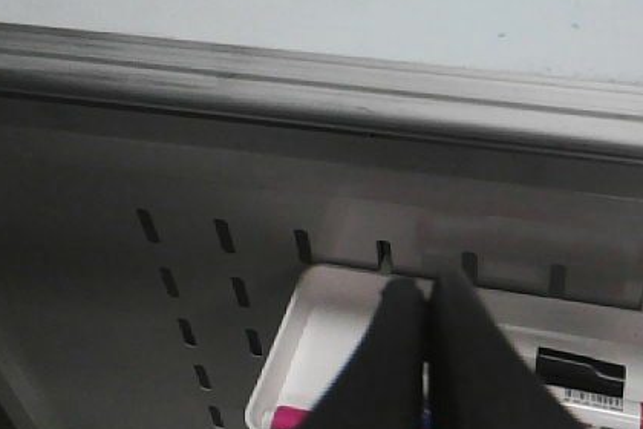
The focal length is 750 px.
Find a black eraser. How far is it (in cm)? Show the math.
Position in the image: (558, 368)
Endpoints: (536, 363), (623, 381)
Apparent size = sqrt((623 - 536)^2 + (381 - 363)^2) = 89 px
Actual size ≈ 3.7 cm
Distance from the camera = focal length * actual size / apparent size = 750 * 3.7 / 89 = 31.2 cm
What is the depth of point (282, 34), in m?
0.24
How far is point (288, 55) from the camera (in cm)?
23.7
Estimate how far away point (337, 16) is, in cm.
23.8
